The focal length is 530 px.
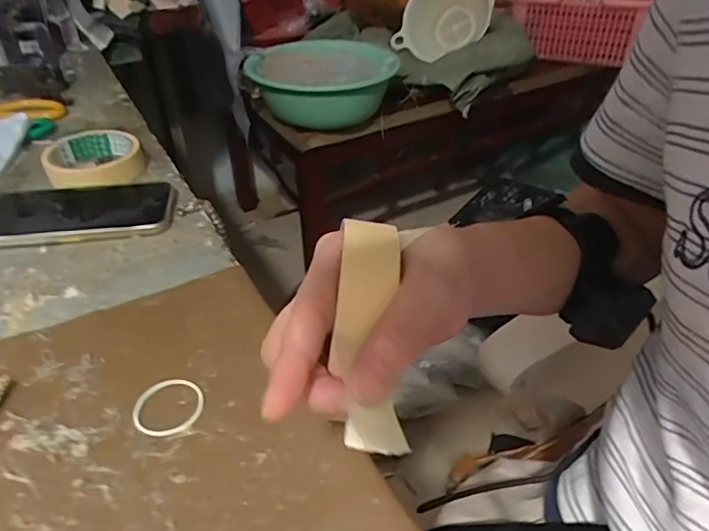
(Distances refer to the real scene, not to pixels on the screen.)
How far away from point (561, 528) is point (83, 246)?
1.407ft

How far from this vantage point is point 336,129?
44.51 inches

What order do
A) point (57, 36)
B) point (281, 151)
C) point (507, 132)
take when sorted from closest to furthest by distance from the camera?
point (57, 36) → point (281, 151) → point (507, 132)

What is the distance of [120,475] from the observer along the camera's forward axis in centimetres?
29.2

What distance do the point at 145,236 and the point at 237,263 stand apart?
8.9 centimetres

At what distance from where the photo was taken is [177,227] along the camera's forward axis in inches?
18.67

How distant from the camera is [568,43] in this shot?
131.5cm

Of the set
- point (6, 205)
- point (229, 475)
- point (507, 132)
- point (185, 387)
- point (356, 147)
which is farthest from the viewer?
point (507, 132)

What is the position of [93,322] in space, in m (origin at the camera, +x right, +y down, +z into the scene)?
(-0.187, 0.041, 0.382)

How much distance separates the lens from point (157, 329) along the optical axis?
37.3cm

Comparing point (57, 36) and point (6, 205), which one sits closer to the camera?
point (6, 205)

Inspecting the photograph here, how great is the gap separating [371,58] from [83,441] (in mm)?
974

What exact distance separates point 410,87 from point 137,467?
1071mm

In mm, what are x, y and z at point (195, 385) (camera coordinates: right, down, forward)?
(-101, 76, 338)

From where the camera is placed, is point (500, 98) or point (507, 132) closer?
point (500, 98)

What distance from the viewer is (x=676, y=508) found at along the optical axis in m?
0.284

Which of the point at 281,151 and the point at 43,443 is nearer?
the point at 43,443

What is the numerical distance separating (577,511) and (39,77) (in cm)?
81.7

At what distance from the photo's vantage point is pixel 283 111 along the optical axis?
3.410 feet

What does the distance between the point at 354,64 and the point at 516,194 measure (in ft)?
2.192

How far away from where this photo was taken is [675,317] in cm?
26.8

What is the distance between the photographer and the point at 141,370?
1.124 feet

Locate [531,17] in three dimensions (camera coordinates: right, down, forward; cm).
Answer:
(43.0, -60.4, 130.0)
